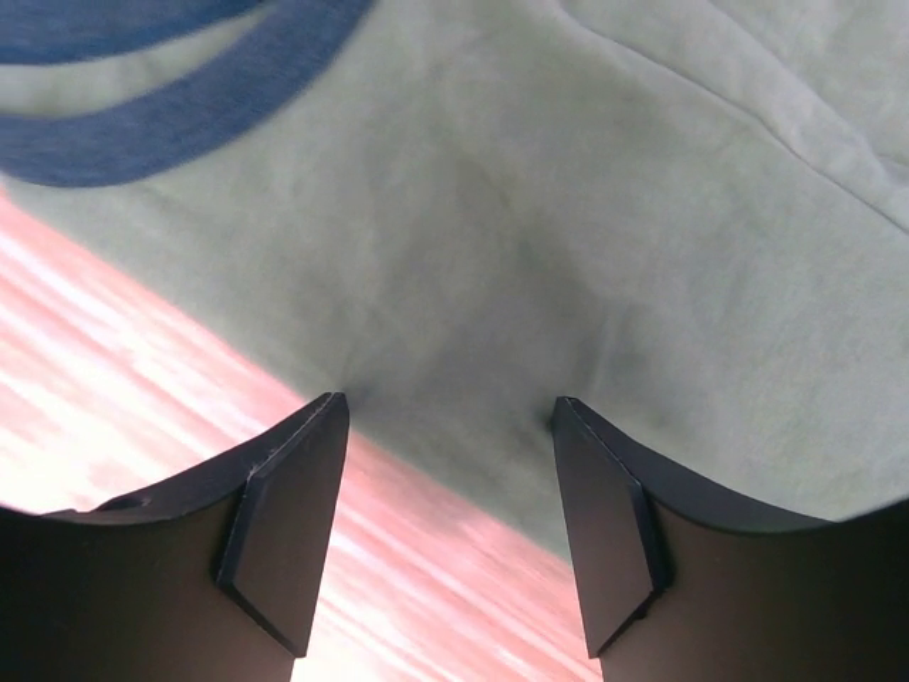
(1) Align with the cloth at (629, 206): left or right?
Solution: right
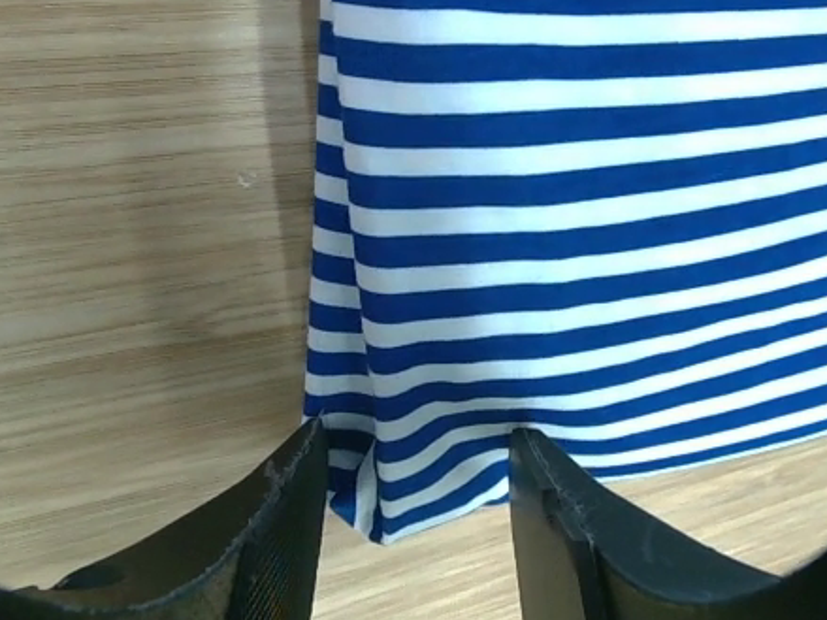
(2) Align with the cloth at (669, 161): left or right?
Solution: right
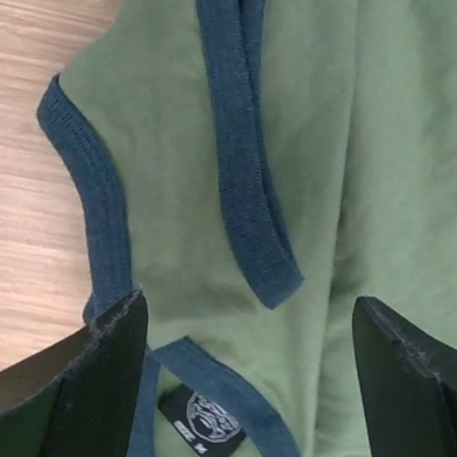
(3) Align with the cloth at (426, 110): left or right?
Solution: right
